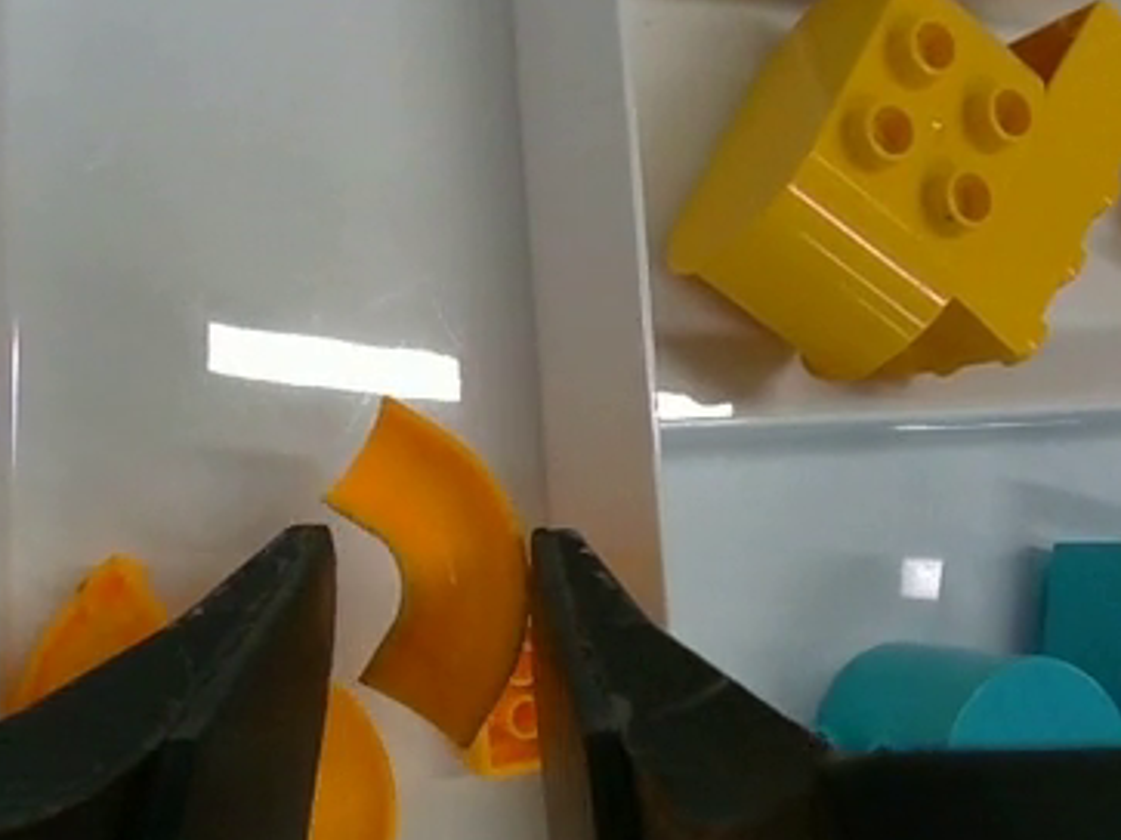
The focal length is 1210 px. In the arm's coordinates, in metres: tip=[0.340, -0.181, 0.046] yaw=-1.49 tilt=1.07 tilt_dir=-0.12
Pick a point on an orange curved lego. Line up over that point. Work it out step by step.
Orange curved lego: pixel (415, 489)
Where the gripper would land: (441, 554)
Gap right in the image ≈ -0.003 m
Gap up in the image ≈ 0.008 m
Image right, in the arm's axes = (cos(yaw), sin(yaw)) = (cos(-1.49), sin(-1.49)) = (0.081, -0.997)
Image up, in the arm's axes = (-sin(yaw), cos(yaw)) = (0.997, 0.081)
Move = gap right × image right + gap up × image up = -0.003 × (0.081, -0.997) + 0.008 × (0.997, 0.081) = (0.008, 0.004) m
Target = tip + move = (0.340, -0.181) + (0.008, 0.004) = (0.348, -0.177) m
Length of the move = √(0.008² + 0.004²) = 0.009 m
Already lined up (within 0.02 m)? 0.009 < 0.02, so yes
